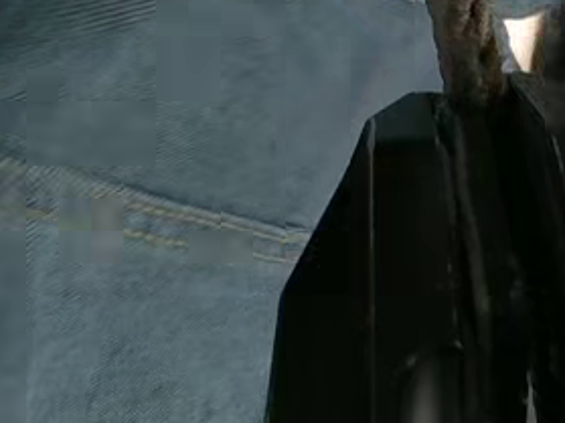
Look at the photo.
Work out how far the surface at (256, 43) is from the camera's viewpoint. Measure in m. 0.184
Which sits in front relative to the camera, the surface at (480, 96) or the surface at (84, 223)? surface at (480, 96)
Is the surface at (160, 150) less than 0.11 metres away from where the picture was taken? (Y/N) N
